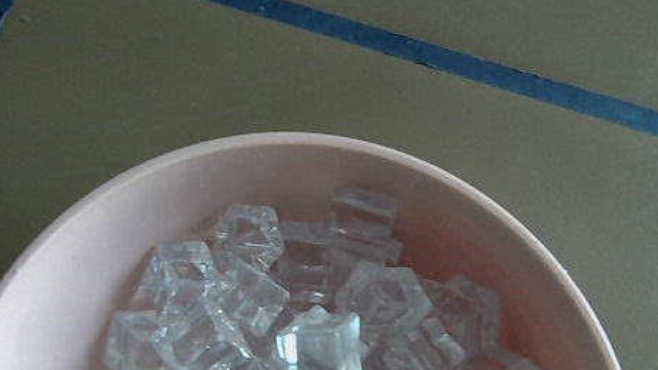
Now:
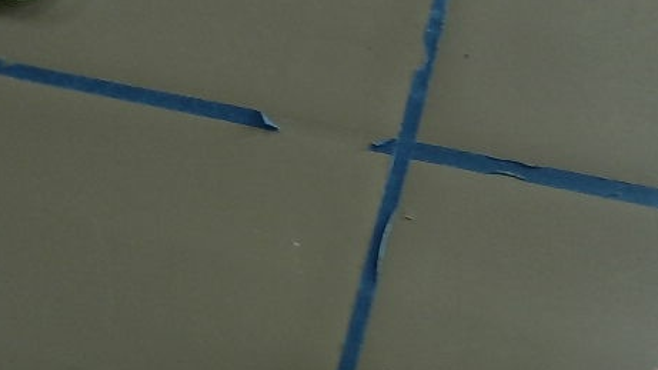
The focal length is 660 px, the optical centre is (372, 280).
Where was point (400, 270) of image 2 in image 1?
[7, 80]
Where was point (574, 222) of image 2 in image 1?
[209, 38]
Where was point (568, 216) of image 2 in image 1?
[203, 31]
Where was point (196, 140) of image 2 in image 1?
out of view
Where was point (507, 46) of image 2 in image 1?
out of view
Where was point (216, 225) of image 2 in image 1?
out of view
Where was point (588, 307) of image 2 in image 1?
[214, 137]
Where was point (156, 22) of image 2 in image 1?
out of view
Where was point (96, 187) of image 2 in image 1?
out of view
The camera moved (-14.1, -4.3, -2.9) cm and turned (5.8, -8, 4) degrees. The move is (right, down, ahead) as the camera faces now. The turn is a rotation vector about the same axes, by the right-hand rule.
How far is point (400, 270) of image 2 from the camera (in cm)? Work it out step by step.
Match in image 1: (7, 80)
Lens distortion: small
Corrected for the turn = (7, 80) rotated by (-5.8, 8, -4) degrees = (116, 182)
Parallax in x = 116 - 400 = -284 px
Pixels from centre = 116 - 372 = -256 px
Depth = (focal length * move right - pixels from centre * move ahead) / parallax = (660 * (-14.1) - (-256) * (-2.9)) / (-284) = (-9306 - 742.4) / (-284) = -10048.4 / (-284) = 35.4 cm
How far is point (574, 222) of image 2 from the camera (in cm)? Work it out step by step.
Match in image 1: (209, 38)
Lens distortion: small
Corrected for the turn = (209, 38) rotated by (-5.8, 8, -4) degrees = (294, 124)
Parallax in x = 294 - 574 = -280 px
Pixels from centre = 294 - 372 = -78 px
Depth = (focal length * move right - pixels from centre * move ahead) / parallax = (660 * (-14.1) - (-78) * (-2.9)) / (-280) = (-9306 - 226.2) / (-280) = -9532.2 / (-280) = 34.0 cm
